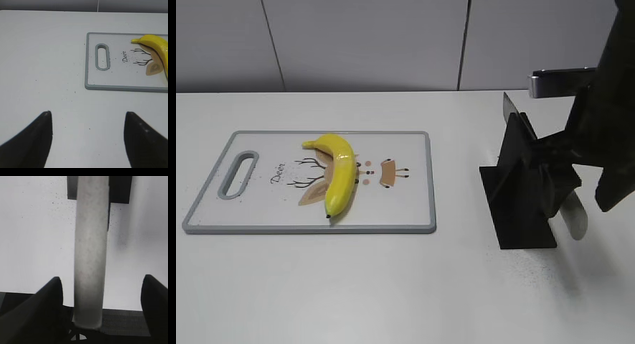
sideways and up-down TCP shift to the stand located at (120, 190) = Right 2 centimetres; up 6 centimetres.
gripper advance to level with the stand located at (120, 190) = 12 centimetres.
